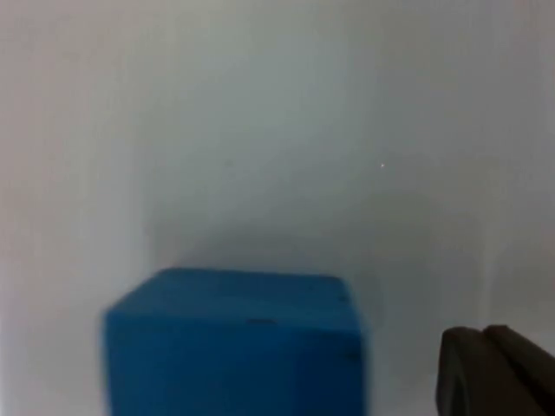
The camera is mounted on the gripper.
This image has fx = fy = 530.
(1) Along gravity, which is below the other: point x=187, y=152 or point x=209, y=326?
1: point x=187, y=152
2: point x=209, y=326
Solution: 1
